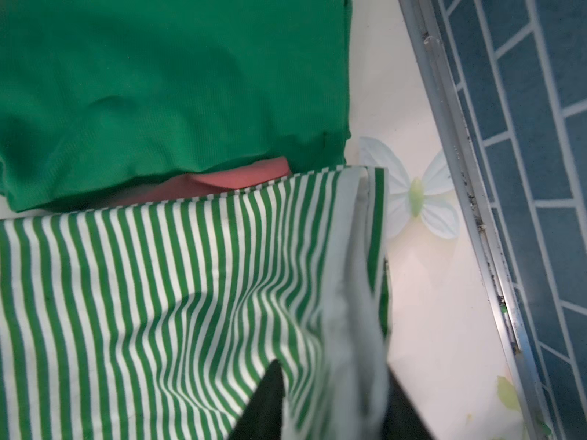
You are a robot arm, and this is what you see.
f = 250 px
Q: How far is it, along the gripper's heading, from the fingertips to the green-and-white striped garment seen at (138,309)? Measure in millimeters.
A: 65mm
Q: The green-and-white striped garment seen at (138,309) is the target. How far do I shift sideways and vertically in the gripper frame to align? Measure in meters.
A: 0.130m to the left, then 0.036m down
